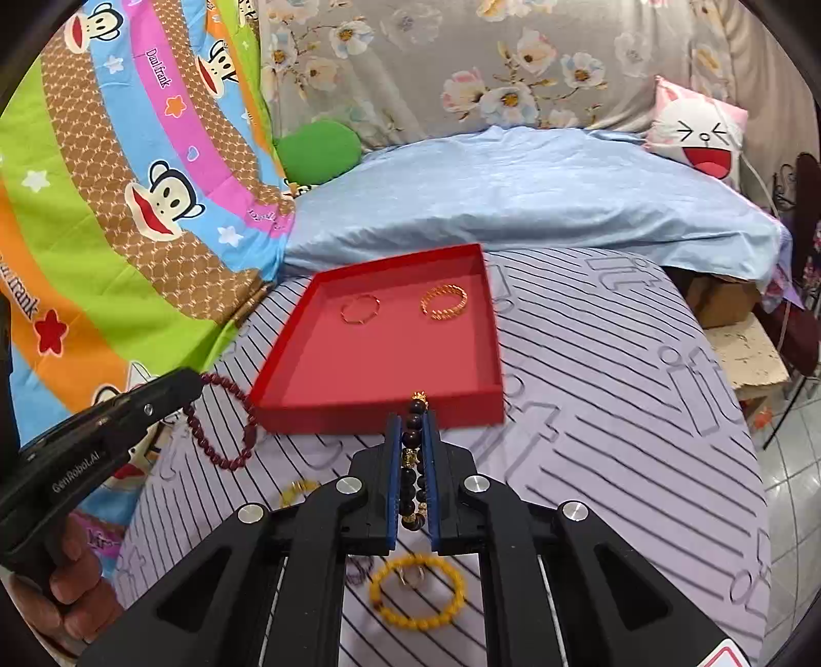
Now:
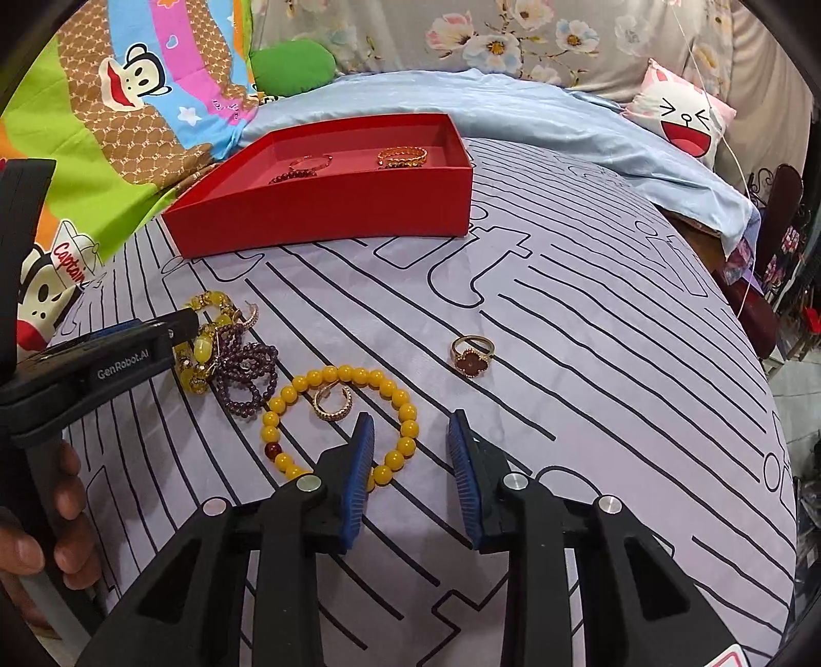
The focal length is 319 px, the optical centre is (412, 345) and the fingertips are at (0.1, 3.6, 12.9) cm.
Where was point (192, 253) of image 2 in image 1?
[276, 429]
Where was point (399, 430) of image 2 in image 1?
[454, 594]
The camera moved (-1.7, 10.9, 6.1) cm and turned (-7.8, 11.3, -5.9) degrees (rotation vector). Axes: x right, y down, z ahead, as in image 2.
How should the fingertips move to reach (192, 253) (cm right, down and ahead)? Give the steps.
Match in image 1: (276, 429)
Lens distortion: too large to triangulate
Depth ≈ 21.2 cm
Right of the camera ≈ -18.4 cm
Down from the camera ≈ -7.7 cm
From the fingertips = (right, down, depth) - fingertips = (-18.4, -7.7, 21.2) - (0.1, 3.6, 12.9) = (-18.5, -11.3, 8.3) cm
If I closed now, would that point be between the fingertips? no
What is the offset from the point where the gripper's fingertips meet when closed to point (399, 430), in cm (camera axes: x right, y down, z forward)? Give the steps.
Match in image 1: (454, 594)
Lens distortion: too large to triangulate
Depth ≈ 12.7 cm
Right of the camera = (x - centre x) × depth / focal length = (399 - 412) × 12.7 / 319 = -0.5 cm
Down from the camera = (y - centre y) × depth / focal length = (430 - 345) × 12.7 / 319 = 3.4 cm
From the fingertips = (right, down, depth) - fingertips = (-0.5, 3.4, 12.7) - (0.1, 3.6, 12.9) = (-0.6, -0.2, -0.2) cm
If I closed now, would that point be between the fingertips? yes
